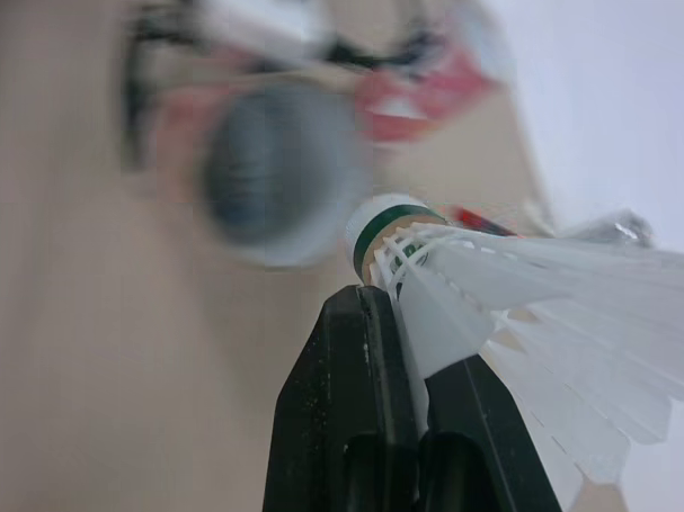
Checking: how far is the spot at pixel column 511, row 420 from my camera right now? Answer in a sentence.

In camera coordinates, the spot at pixel column 511, row 420 has a depth of 6.1 centimeters.

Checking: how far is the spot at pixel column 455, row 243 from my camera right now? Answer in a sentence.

In camera coordinates, the spot at pixel column 455, row 243 has a depth of 9.0 centimeters.

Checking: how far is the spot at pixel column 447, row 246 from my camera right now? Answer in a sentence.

In camera coordinates, the spot at pixel column 447, row 246 has a depth of 9.0 centimeters.

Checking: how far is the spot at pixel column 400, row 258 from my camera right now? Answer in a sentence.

In camera coordinates, the spot at pixel column 400, row 258 has a depth of 8.8 centimeters.

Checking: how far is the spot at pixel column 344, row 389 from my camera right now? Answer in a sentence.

In camera coordinates, the spot at pixel column 344, row 389 has a depth of 6.1 centimeters.

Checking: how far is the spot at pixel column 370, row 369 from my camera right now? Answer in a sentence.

In camera coordinates, the spot at pixel column 370, row 369 has a depth of 6.4 centimeters.

